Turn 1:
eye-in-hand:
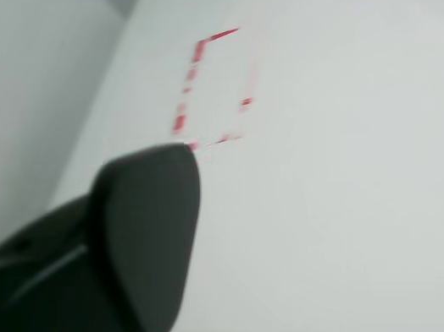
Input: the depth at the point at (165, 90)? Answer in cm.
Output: 51.0
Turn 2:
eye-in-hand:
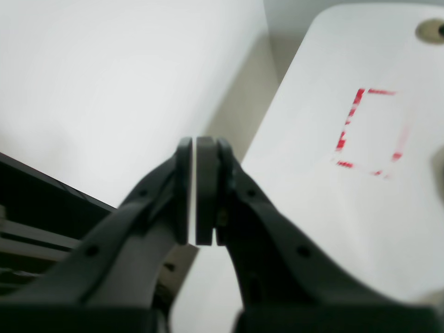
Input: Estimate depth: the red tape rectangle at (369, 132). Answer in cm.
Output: 42.4
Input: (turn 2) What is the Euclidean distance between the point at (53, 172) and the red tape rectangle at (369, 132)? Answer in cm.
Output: 55.6
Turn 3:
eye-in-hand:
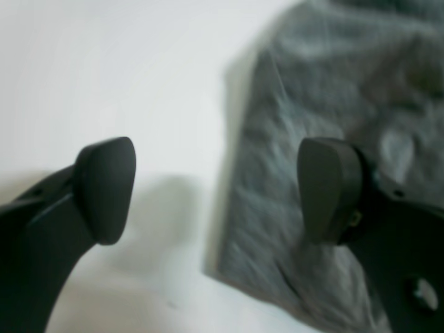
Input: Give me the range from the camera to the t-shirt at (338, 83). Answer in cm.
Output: 17.9
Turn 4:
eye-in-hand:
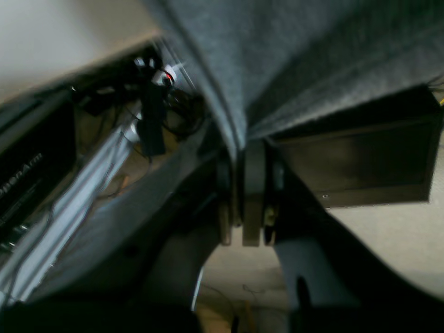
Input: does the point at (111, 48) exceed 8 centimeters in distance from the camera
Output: Yes.
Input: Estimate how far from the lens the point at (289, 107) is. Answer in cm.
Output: 10.0
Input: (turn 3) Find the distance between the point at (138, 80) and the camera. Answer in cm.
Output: 16.9
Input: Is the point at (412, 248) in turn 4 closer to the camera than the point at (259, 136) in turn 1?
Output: No.
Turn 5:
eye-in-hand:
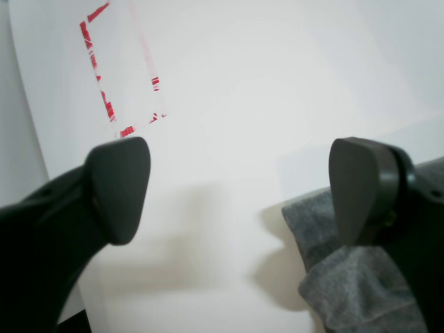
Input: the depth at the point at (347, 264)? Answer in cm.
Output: 17.4
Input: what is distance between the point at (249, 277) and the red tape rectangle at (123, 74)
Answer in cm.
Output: 26.3
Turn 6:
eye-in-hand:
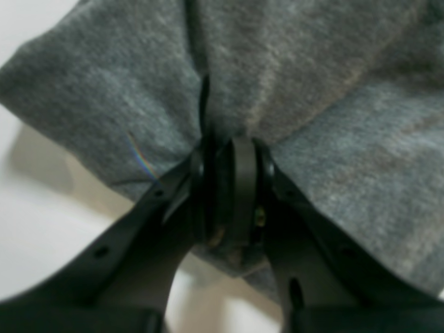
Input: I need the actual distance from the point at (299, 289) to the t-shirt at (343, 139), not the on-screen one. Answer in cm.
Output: 7.0
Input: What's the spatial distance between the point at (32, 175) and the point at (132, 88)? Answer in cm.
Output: 6.5
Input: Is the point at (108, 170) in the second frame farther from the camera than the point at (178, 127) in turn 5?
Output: Yes.
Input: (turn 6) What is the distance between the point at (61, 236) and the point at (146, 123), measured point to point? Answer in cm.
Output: 6.8
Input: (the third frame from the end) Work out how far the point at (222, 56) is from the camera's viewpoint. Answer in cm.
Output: 9.8
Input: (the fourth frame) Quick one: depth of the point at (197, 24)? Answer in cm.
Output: 9.6
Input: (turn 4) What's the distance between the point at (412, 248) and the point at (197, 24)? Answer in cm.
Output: 168.6
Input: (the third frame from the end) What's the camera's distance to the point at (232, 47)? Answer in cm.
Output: 9.8
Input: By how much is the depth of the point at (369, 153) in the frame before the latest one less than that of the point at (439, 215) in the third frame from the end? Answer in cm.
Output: 102.9
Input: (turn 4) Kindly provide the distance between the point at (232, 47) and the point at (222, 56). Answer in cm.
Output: 0.6
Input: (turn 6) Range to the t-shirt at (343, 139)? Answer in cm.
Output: 11.1
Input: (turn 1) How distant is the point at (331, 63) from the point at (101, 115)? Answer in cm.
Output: 28.4
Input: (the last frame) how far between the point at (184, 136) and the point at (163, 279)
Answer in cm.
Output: 5.4
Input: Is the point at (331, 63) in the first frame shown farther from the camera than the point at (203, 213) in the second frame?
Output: Yes.
